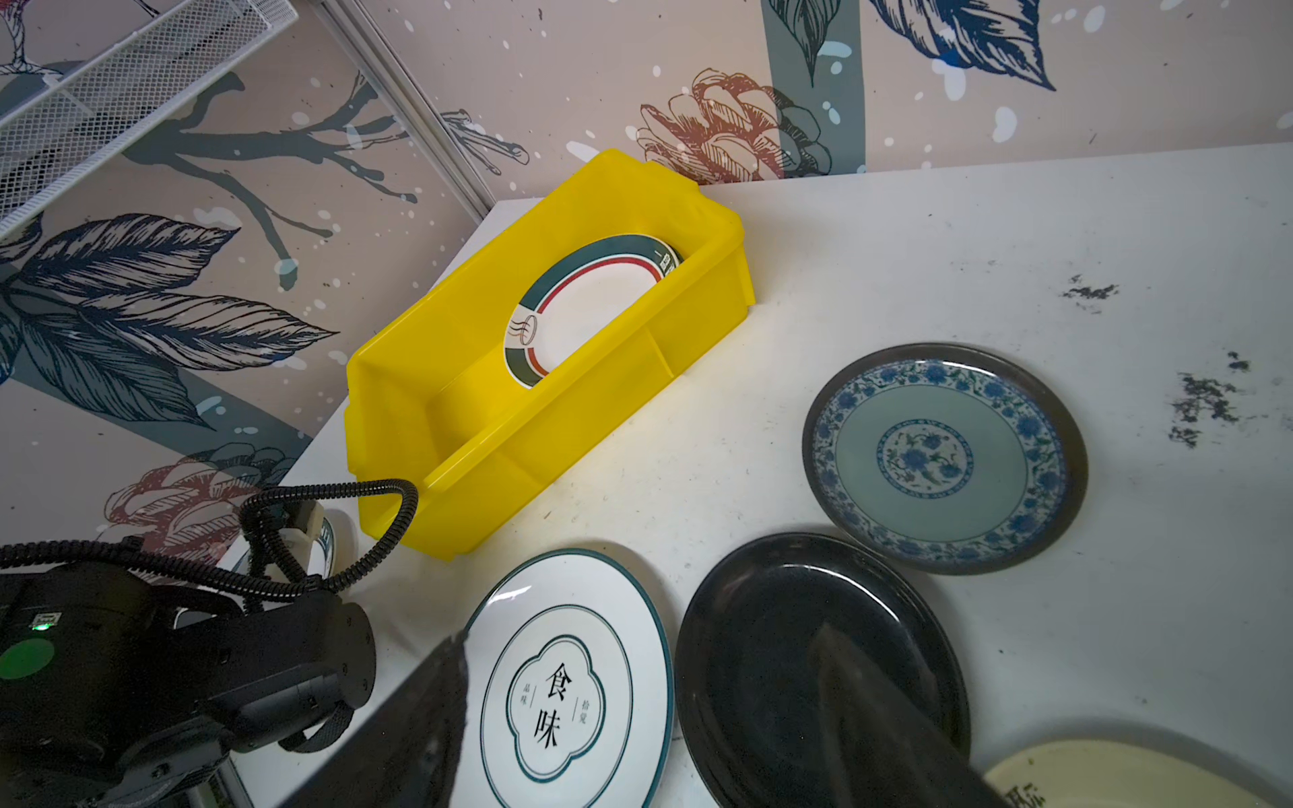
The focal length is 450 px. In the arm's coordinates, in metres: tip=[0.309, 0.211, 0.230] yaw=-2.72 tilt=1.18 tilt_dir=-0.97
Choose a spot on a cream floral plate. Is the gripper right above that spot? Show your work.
Cream floral plate: at (1066, 772)
Where the gripper would land: (798, 739)
Gap right in the image ≈ 0.116 m
Gap up in the image ≈ -0.013 m
Image right, in the arm's axes = (cos(yaw), sin(yaw)) = (cos(-2.72), sin(-2.72)) = (-0.912, -0.409)
Image up, in the arm's axes = (-sin(yaw), cos(yaw)) = (0.409, -0.912)
Move = gap right × image right + gap up × image up = 0.116 × (-0.912, -0.409) + (-0.013) × (0.409, -0.912) = (-0.111, -0.036) m
Target = tip + move = (0.309, 0.211) + (-0.111, -0.036) = (0.198, 0.175) m
Distance to move = √((-0.111)² + (-0.036)²) = 0.117 m
Lined up (within 0.02 m)? 0.117 ≥ 0.02, so no
